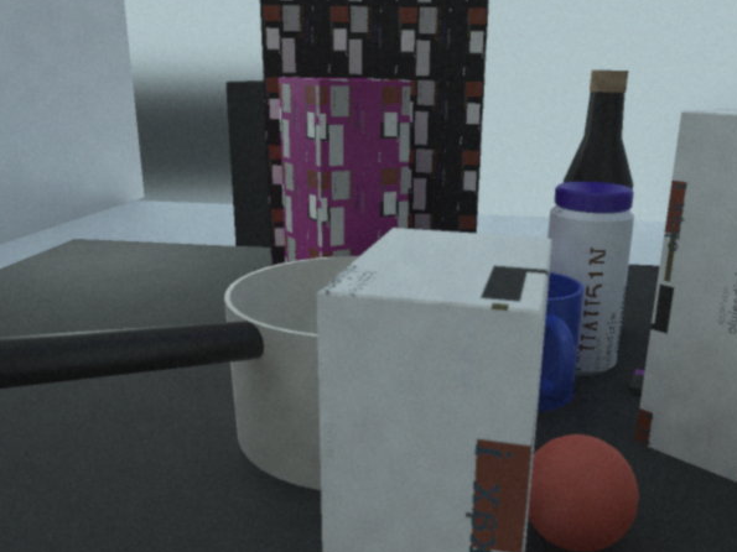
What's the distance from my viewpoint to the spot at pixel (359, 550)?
Roughly 0.234 m.

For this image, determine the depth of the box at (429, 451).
Roughly 0.217 m.

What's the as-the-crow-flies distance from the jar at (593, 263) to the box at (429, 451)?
Roughly 0.336 m.

